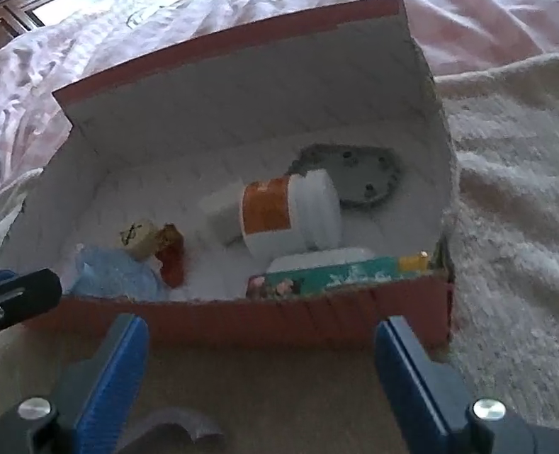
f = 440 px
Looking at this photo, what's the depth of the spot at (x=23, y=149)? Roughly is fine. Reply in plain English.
Measured from the camera, the spot at (x=23, y=149) is 568 millimetres away.
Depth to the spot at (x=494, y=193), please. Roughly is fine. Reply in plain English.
The distance from the camera to the spot at (x=494, y=193) is 212 millimetres.
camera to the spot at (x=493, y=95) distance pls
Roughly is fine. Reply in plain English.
Looking through the camera, the spot at (x=493, y=95) is about 261 millimetres away.
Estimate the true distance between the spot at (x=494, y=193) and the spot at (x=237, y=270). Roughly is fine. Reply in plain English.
In the real scene, the spot at (x=494, y=193) and the spot at (x=237, y=270) are separated by 146 millimetres, point to point.
